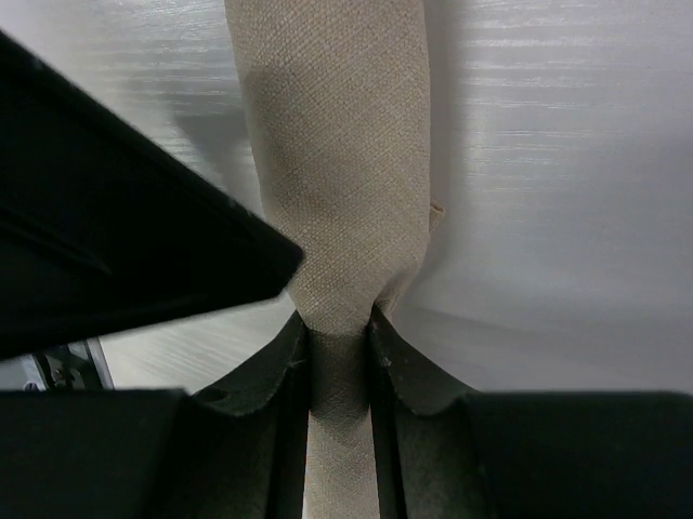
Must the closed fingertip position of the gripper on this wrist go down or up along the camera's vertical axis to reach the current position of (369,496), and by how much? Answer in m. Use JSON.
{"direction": "down", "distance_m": 0.058}

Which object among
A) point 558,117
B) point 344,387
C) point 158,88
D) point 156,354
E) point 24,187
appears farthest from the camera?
point 156,354

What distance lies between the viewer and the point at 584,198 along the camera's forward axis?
103mm

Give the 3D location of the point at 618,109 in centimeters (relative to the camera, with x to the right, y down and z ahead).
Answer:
(6.1, -3.4, 9.3)

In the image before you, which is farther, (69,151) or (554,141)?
(554,141)

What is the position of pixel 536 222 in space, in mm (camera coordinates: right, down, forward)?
(51, -10, 111)

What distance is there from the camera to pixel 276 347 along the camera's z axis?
0.360ft

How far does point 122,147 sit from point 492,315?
0.106 meters

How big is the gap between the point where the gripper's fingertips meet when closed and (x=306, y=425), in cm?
3.9

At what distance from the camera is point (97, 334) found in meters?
0.068

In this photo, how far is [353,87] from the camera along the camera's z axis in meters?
0.102

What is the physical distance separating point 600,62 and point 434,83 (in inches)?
1.49

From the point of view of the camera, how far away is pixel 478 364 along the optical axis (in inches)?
5.38

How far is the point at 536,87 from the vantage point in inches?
3.92

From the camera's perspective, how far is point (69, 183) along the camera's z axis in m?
0.063

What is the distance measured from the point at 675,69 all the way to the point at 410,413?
8.8 centimetres

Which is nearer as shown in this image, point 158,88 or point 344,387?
point 344,387

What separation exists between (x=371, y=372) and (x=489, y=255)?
4.9 centimetres

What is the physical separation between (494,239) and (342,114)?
0.054 m

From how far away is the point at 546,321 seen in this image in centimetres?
12.0

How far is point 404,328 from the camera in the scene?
147 millimetres

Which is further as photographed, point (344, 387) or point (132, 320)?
point (344, 387)

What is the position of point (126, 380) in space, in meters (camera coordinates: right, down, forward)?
(-0.146, 0.080, 0.281)

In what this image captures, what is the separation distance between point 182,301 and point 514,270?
89mm

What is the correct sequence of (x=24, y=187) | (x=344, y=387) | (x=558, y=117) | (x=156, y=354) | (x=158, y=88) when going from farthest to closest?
1. (x=156, y=354)
2. (x=158, y=88)
3. (x=344, y=387)
4. (x=558, y=117)
5. (x=24, y=187)

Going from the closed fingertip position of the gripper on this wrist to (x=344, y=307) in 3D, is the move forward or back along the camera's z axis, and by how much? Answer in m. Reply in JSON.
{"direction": "back", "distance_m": 0.029}

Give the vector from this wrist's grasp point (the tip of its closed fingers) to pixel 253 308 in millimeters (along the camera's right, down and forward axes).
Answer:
(-38, 0, 37)
